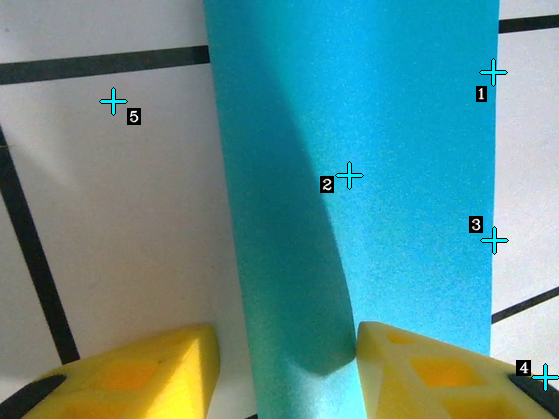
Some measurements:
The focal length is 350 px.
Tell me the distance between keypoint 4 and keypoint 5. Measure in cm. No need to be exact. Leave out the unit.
19
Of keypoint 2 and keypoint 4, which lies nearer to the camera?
keypoint 2
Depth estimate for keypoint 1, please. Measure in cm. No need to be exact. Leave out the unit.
11
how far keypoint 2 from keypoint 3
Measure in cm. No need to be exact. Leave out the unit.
7
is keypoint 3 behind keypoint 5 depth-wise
yes
